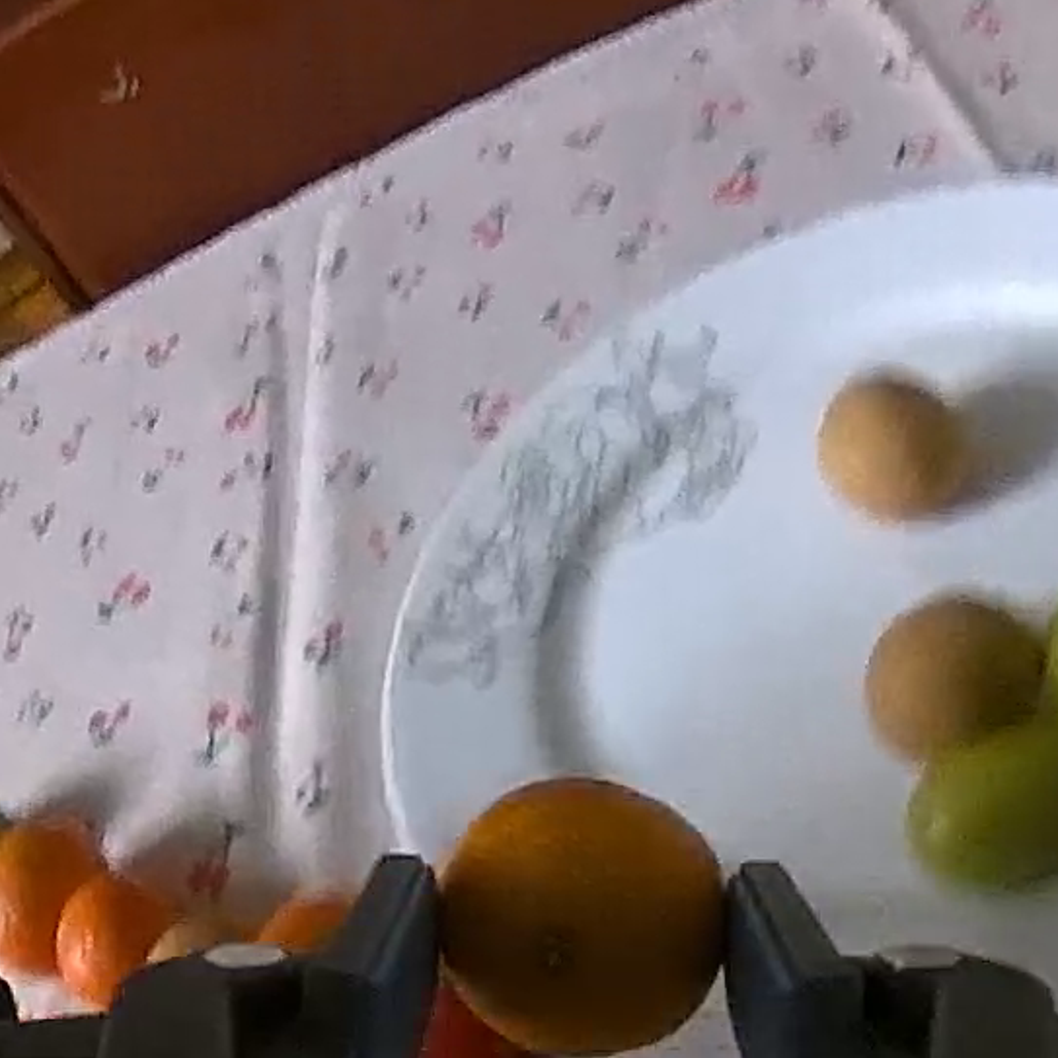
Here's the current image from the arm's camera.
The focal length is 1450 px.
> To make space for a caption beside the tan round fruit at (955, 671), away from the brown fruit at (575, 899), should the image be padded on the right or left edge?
right
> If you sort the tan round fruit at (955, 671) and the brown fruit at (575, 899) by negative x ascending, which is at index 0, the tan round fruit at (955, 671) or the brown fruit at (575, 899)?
the tan round fruit
